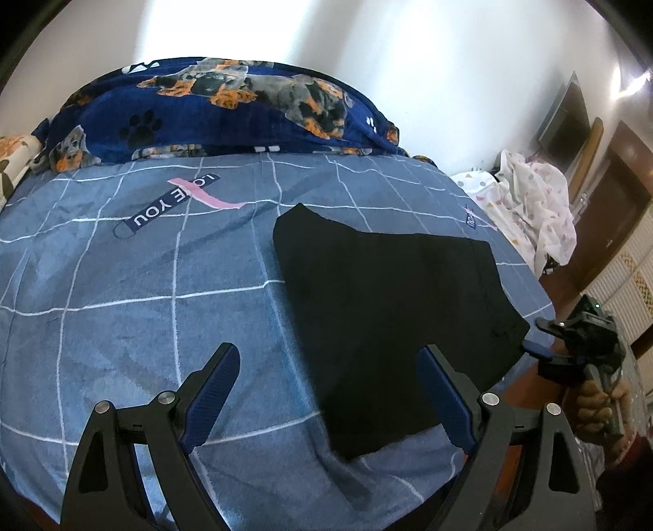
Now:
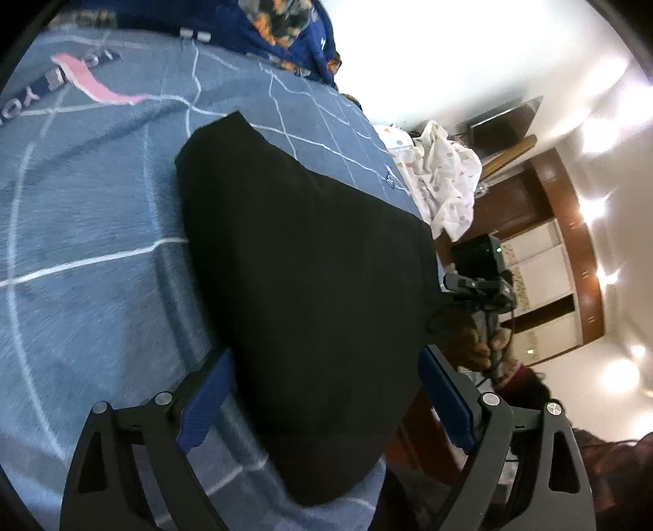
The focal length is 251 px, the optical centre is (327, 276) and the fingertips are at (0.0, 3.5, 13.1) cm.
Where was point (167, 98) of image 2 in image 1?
[260, 201]
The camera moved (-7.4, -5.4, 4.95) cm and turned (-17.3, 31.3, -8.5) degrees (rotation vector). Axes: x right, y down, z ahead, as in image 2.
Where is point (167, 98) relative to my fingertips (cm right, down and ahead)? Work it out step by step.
Same point in image 1: (260, 201)
Lens distortion: too large to triangulate
Depth ≈ 12.8 cm
Right of the camera ≈ -12.5 cm
Down from the camera ≈ -13.9 cm
Offset = (right, down, depth) - fingertips = (-12.5, -13.9, 12.8) - (0.0, 3.5, 13.1) = (-12.5, -17.4, -0.3) cm
If I closed now, would that point be between the fingertips? no
